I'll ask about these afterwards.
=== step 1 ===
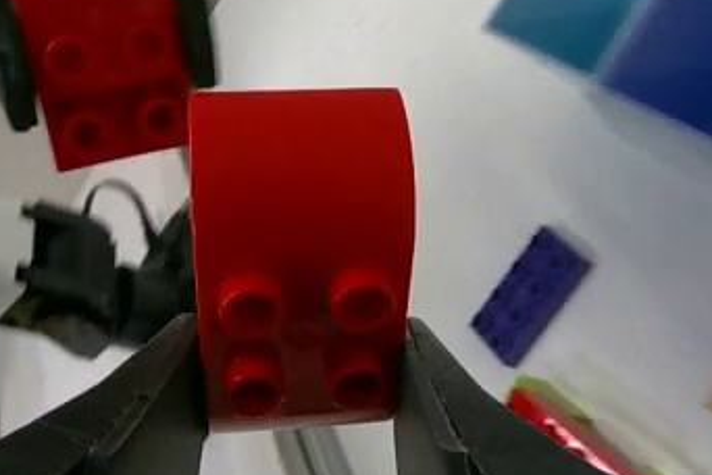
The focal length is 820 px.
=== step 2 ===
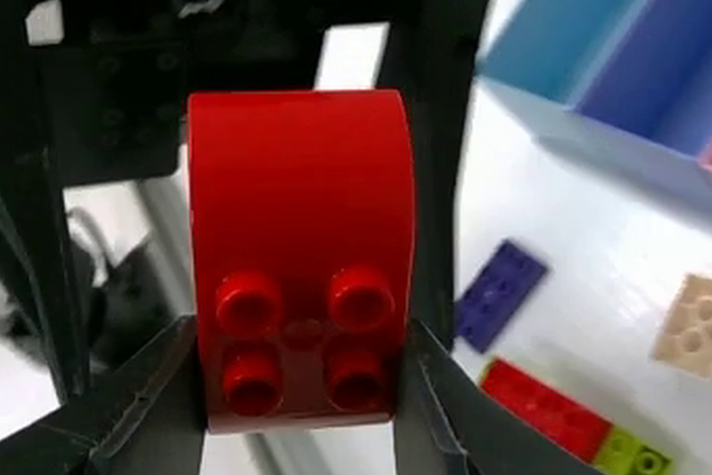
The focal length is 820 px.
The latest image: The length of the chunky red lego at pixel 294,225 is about 5.4 centimetres.
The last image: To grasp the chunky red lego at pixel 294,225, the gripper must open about 3.2 centimetres.
